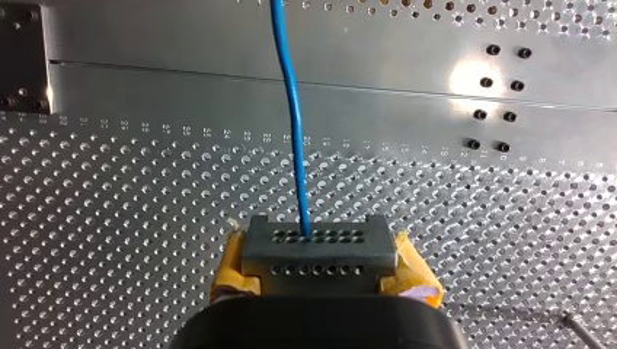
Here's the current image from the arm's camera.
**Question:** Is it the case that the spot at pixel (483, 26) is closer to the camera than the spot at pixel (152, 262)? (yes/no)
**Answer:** Yes

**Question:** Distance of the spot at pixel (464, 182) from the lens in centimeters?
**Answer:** It's about 45.3 cm away.

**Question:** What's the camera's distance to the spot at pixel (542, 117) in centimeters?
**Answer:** It's about 43.3 cm away.

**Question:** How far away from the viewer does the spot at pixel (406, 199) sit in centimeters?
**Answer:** About 46.1 cm from the camera.

